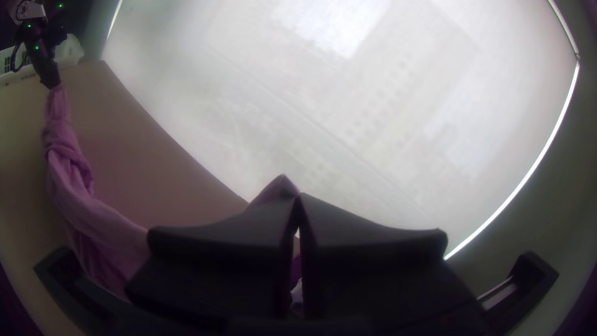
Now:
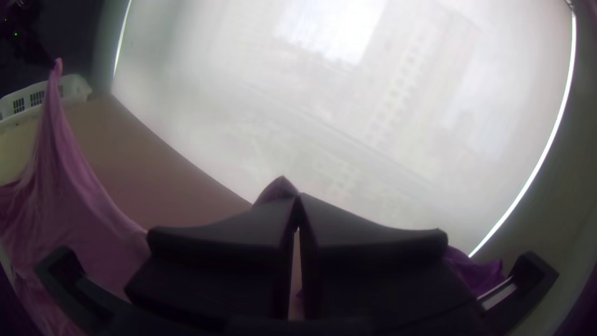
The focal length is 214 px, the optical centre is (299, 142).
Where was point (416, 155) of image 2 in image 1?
[394, 157]
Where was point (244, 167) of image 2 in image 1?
[223, 145]
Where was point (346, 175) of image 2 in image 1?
[322, 166]
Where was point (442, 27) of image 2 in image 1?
[441, 38]
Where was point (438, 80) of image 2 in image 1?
[427, 88]
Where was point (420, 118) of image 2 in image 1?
[403, 122]
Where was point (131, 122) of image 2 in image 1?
[117, 90]
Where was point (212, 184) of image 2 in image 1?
[190, 160]
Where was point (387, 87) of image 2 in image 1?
[375, 87]
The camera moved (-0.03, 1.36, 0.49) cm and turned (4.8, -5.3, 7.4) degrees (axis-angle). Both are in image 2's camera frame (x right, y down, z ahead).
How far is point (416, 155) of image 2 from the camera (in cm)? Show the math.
Same point in image 1: (394, 157)
Lens distortion: too large to triangulate
Depth ≈ 51.6 cm
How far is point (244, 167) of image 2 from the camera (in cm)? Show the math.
Same point in image 1: (223, 145)
Lens distortion: small
Without the rotation = (223, 145) rotated by (-4.8, 5.3, -7.4) degrees = (246, 171)
Parallax in y = 171 - 167 = 4 px, too small to triangulate
Depth ≈ 66.7 cm
